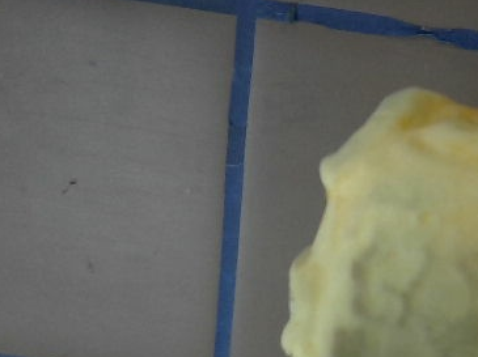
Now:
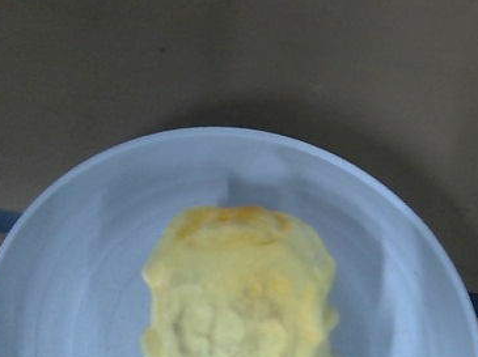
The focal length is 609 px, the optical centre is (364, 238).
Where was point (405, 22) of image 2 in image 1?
out of view
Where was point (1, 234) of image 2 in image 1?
out of view
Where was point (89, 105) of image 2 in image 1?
out of view
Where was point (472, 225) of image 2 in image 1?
out of view
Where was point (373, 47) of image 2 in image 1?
out of view
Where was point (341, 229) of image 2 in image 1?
out of view
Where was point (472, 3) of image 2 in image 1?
out of view
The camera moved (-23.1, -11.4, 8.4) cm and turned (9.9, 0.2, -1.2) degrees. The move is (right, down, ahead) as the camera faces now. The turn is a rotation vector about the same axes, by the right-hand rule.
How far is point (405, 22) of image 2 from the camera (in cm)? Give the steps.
In image 1: out of view, so can't triangulate
Estimated depth ≈ 23.0 cm
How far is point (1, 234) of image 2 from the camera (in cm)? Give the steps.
In image 1: out of view, so can't triangulate
Estimated depth ≈ 25.9 cm
